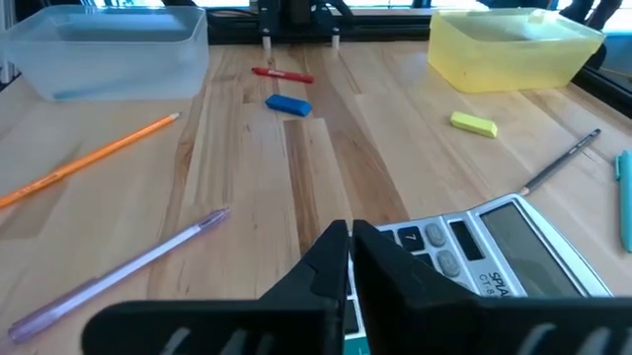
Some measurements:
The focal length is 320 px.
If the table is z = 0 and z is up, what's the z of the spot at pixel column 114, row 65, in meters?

Around 0.042 metres.

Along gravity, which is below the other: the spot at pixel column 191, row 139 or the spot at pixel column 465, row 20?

The spot at pixel column 191, row 139.

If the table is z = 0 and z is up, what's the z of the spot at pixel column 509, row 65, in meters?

Around 0.037 metres.

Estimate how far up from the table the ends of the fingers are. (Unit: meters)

Around 0.103 metres.

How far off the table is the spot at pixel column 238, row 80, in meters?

Around 0.000 metres.

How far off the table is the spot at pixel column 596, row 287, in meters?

Around 0.045 metres.

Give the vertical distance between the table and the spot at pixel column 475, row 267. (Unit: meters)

Around 0.027 metres.

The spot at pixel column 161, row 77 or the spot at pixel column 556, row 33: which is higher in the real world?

The spot at pixel column 556, row 33.

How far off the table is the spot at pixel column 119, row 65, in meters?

Around 0.041 metres.

